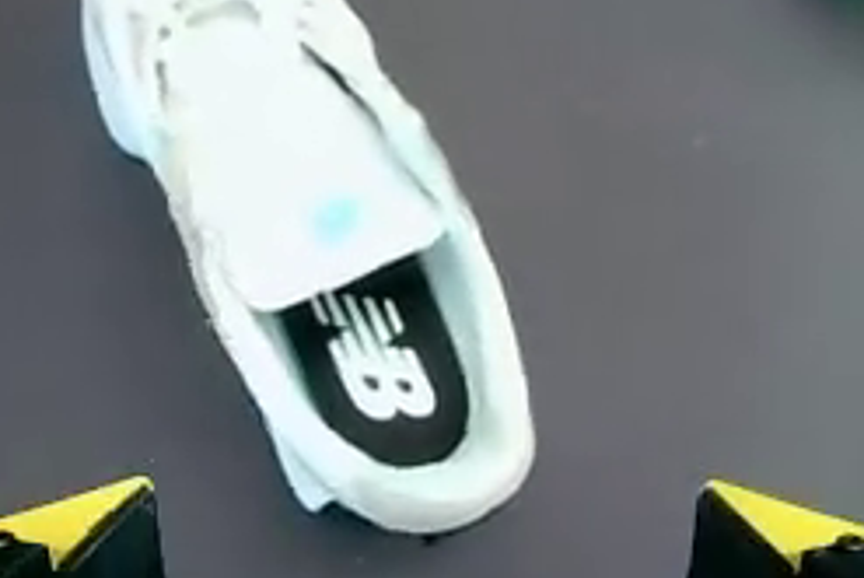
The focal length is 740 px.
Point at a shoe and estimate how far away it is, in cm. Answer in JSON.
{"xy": [232, 64], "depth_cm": 23.3}
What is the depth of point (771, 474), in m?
0.341
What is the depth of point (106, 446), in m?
0.275
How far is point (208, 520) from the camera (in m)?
0.279
